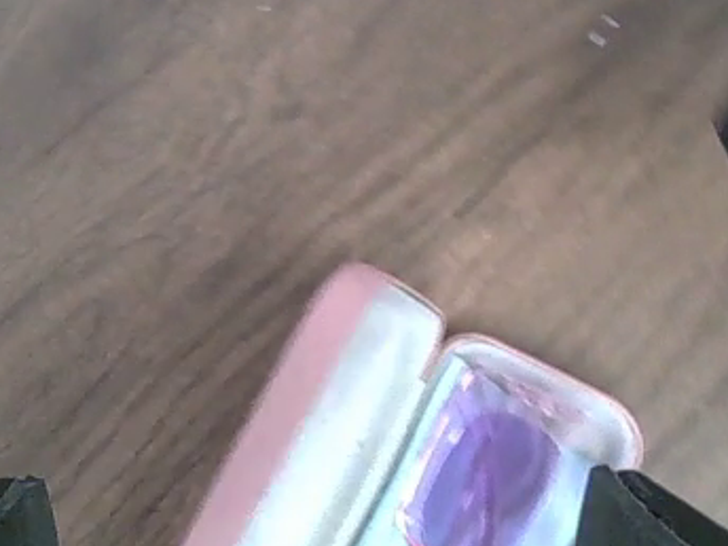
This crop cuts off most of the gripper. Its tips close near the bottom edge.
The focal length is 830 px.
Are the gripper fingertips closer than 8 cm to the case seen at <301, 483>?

Nope.

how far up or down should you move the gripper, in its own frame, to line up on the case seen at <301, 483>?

8.9 cm down.

